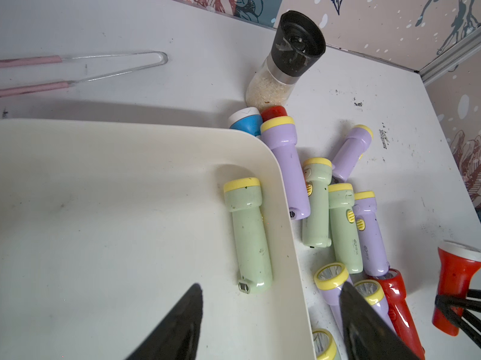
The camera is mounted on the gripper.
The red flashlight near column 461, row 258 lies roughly 31.1 cm from the fingertips.
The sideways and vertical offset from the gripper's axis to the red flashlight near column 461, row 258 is 25.4 cm right and 12.5 cm down.
